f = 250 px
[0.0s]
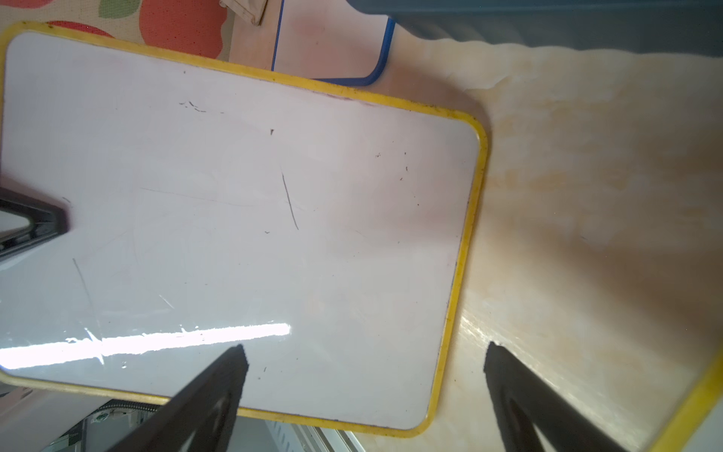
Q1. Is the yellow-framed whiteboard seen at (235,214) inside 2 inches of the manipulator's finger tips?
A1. no

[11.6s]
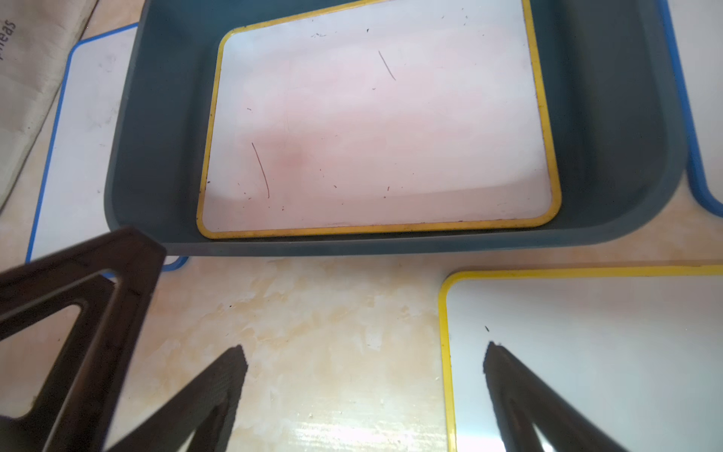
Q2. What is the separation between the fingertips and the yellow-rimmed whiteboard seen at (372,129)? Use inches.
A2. 7.2 inches

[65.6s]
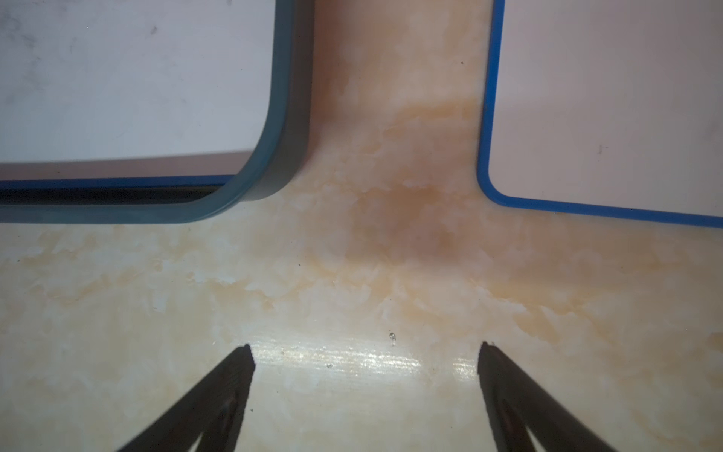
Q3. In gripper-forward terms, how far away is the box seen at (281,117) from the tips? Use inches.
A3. 1.9 inches

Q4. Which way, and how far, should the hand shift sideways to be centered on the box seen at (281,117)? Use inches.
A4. left 1.3 inches

